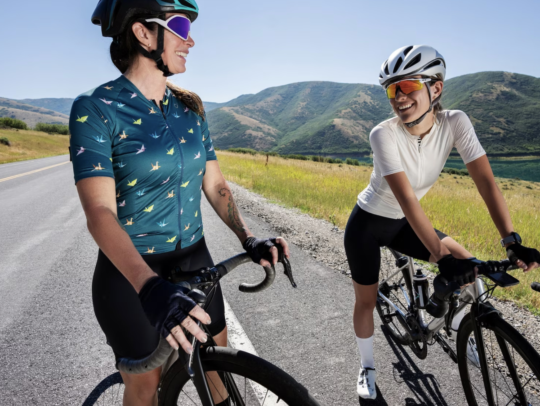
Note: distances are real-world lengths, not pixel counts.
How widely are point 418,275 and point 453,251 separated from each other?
41 cm

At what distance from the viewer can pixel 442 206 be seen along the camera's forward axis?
28.2 feet

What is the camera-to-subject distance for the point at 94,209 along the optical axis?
4.06 feet

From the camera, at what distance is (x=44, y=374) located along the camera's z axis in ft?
8.92

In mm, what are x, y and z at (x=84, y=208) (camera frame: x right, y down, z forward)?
(-678, 18, 1248)

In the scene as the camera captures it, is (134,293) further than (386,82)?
No

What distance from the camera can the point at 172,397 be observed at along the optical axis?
143 centimetres

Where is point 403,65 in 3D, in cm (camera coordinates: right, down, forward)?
(95, -98, 242)

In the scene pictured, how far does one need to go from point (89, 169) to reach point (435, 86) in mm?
2333

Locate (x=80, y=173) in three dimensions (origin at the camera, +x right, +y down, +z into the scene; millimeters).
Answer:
(-681, -104, 1228)

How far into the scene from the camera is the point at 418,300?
8.69ft

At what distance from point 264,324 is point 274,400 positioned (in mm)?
2117

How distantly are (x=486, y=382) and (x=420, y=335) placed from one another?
526 millimetres

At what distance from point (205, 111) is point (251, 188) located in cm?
1084

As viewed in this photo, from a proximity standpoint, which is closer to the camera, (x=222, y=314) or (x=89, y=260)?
(x=222, y=314)

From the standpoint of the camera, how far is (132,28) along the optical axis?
1466mm

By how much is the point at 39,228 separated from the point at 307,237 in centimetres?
576

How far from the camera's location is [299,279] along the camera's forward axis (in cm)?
443

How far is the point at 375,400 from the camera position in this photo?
240cm

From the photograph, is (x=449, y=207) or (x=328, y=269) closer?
(x=328, y=269)

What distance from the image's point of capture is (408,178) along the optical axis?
2455 mm

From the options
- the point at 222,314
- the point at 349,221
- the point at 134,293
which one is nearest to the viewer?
the point at 134,293

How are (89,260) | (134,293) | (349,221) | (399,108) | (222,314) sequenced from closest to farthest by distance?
(134,293), (222,314), (399,108), (349,221), (89,260)
